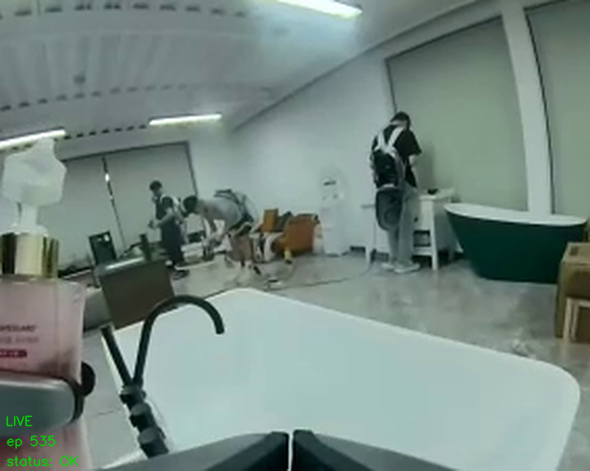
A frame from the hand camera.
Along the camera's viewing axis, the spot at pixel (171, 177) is five hundred sixty-six centimetres out.
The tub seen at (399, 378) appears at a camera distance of eighty-four centimetres.
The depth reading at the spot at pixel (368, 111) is four hundred centimetres.
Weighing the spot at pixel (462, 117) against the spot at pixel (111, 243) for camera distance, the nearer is the spot at pixel (462, 117).
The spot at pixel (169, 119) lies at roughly four hundred sixty-one centimetres from the camera.
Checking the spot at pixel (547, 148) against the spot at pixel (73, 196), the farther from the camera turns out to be the spot at pixel (73, 196).
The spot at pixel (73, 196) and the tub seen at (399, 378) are five hundred ninety-one centimetres apart.
